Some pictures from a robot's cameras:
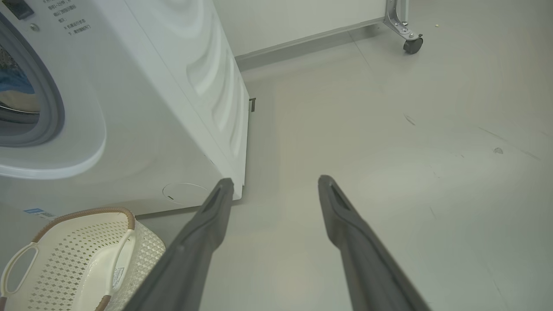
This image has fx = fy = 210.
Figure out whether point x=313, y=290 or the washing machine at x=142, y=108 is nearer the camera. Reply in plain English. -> Should be the washing machine at x=142, y=108.
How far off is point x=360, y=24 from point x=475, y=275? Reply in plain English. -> My estimate is 33.6 inches.
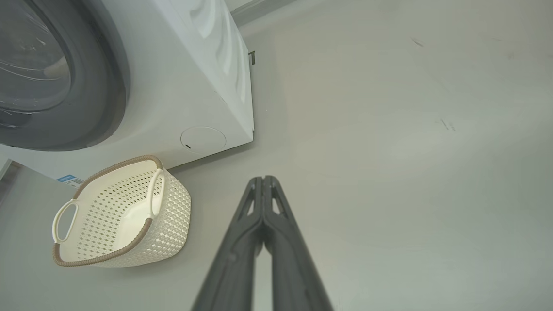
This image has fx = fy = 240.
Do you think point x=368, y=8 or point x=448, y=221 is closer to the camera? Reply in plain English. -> Going with point x=448, y=221.
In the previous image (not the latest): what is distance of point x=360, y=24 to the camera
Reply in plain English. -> 32.4 inches.
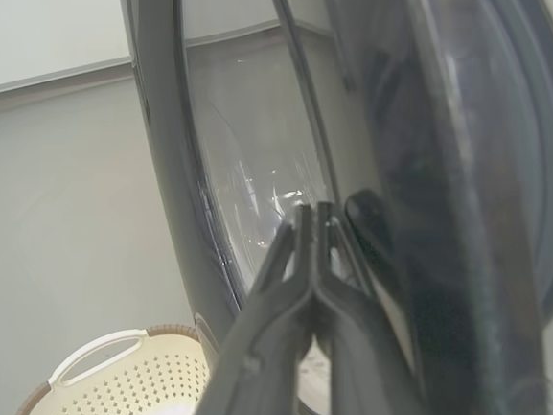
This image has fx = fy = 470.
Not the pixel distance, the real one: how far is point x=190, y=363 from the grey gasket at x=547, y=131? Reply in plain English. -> Straight line: 20.8 inches.
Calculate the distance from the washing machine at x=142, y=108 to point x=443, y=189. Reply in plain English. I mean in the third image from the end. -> Straight line: 22.4 inches.
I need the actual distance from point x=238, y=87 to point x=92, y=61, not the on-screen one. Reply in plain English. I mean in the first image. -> Roughly 17.3 inches in a straight line.
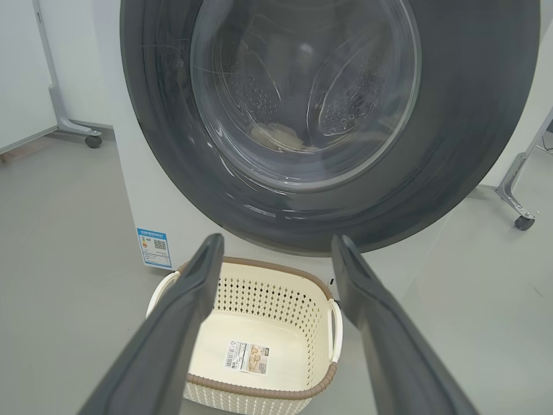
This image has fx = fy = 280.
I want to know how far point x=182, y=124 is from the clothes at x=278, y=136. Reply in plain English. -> Close to 6.2 inches.
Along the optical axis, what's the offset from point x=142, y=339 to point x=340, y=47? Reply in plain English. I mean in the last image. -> Point x=340, y=47 is farther by 12.6 inches.
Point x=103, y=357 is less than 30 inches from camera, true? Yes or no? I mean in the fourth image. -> Yes
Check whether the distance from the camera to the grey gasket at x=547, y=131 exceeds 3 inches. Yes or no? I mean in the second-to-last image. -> Yes
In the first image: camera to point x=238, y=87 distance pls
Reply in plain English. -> Estimated at 25.9 inches.
